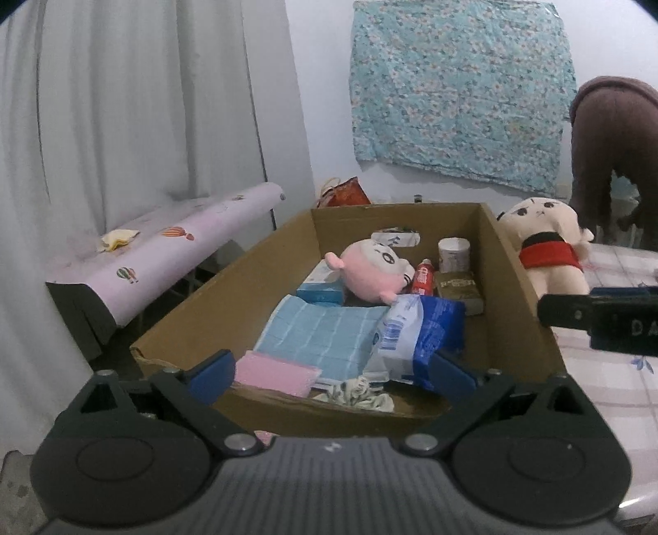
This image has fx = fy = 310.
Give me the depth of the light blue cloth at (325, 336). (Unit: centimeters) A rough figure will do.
34 cm.
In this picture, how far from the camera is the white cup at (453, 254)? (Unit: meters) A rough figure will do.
0.39 m.
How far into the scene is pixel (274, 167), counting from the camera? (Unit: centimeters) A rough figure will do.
138 cm.
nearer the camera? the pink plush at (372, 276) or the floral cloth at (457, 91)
The pink plush.
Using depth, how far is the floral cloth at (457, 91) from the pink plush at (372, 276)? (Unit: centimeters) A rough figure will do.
144 cm.
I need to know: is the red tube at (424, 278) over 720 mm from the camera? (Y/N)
N.
